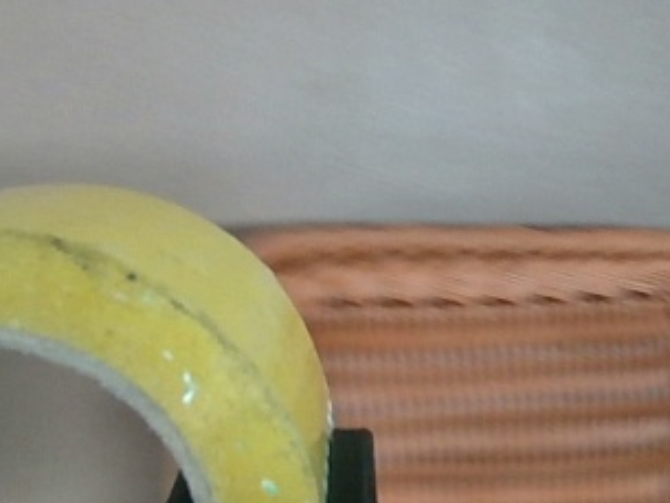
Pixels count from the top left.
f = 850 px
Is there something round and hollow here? Yes, a ring-shaped roll.
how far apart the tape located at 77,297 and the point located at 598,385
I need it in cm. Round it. Roughly 28 cm.
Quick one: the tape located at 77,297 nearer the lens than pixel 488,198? Yes.
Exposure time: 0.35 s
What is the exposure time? 0.35 s
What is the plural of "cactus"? Cacti or cactuses
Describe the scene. A yellow roll of tape fills the lower left, seen up close. Beside it is an orange-brown ribbed item with a raised border, lying on a plain grey surface. A small black piece shows at the bottom, next to the roll.
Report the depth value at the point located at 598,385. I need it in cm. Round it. Roughly 36 cm.
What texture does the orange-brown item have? It has horizontal ridges, with a stitched-looking line along its edge.
